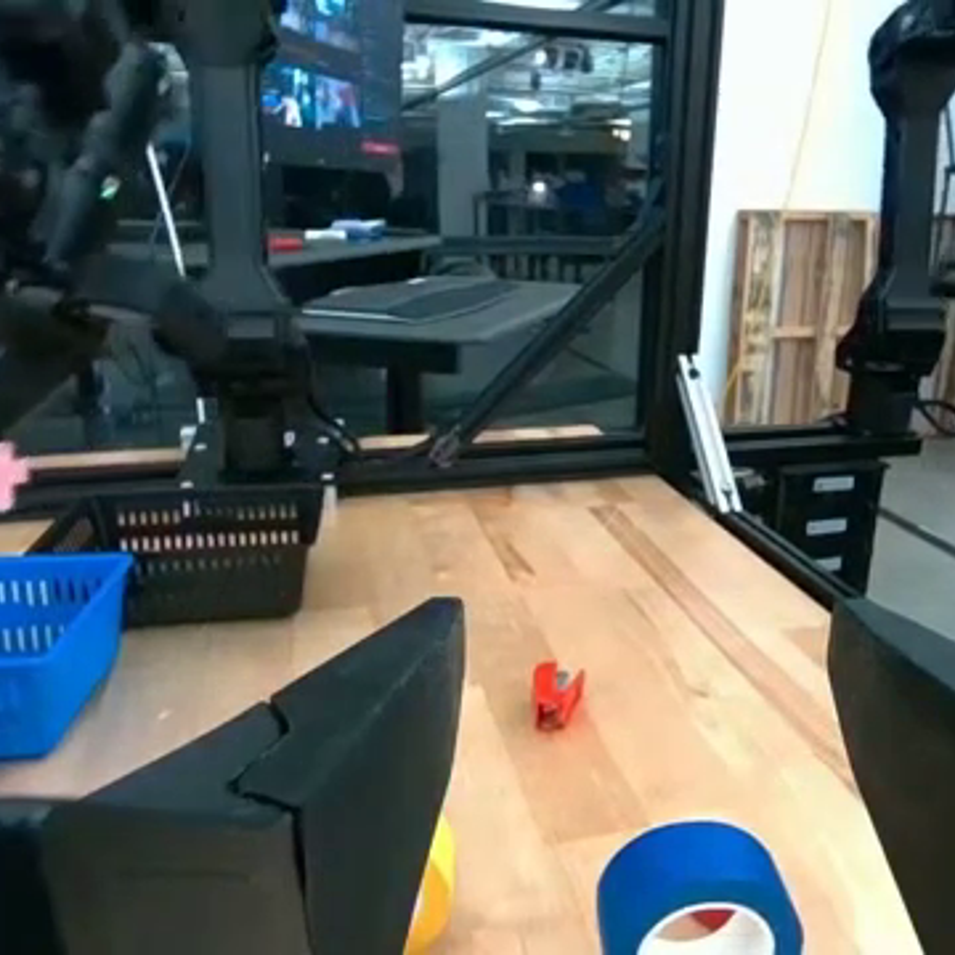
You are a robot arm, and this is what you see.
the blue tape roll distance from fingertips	18.6 centimeters
